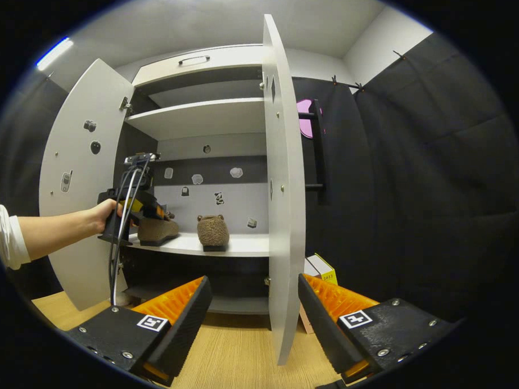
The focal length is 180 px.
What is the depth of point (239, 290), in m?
0.515
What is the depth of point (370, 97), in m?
0.712
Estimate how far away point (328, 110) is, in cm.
79.7
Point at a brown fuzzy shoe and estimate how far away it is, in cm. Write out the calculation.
Pixel: (214, 236)
Endpoints: (198, 233), (228, 232)
Span in the image = √((228 − 198)² + (233 − 232)²) = 30 px
True span ≈ 6.9 cm
Distance from the camera = focal length × true span ÷ span in the image = 180 × 6.9 ÷ 30 = 41.4 cm
